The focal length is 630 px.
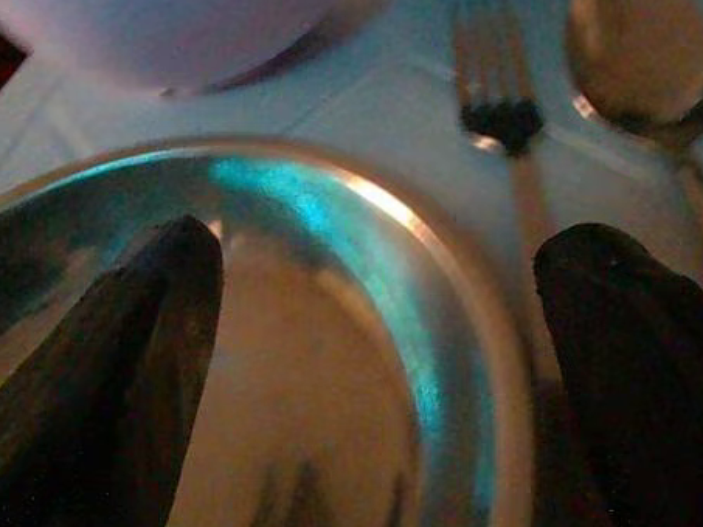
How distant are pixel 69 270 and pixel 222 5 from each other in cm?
8.3

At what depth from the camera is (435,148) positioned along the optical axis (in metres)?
0.172

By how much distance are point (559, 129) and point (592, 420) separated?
99 mm

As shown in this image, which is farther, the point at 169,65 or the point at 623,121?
the point at 169,65

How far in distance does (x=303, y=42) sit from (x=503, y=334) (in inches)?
6.03

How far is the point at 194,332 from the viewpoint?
9.1 centimetres

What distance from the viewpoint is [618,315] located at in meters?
0.078

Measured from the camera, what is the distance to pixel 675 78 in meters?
0.156

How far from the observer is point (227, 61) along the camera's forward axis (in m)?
0.191

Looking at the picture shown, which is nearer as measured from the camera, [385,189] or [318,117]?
[385,189]

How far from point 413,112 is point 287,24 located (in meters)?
0.048

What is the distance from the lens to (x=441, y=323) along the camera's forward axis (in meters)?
0.121

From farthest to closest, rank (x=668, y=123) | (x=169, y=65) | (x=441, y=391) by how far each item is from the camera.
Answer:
(x=169, y=65) → (x=668, y=123) → (x=441, y=391)

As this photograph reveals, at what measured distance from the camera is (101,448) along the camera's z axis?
0.204ft

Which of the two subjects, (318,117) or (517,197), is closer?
(517,197)

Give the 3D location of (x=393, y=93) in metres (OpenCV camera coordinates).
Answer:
(0.013, -0.053, 0.194)

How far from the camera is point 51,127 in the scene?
21.3 cm

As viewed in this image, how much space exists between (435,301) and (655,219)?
2.27 inches

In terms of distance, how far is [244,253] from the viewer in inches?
6.03

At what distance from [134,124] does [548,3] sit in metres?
0.146

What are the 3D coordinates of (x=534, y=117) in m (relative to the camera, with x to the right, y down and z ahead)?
(0.050, -0.040, 0.169)

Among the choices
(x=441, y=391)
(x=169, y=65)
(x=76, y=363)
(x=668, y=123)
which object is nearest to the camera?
(x=76, y=363)

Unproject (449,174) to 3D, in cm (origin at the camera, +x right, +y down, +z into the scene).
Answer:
(2.6, -2.4, 16.4)
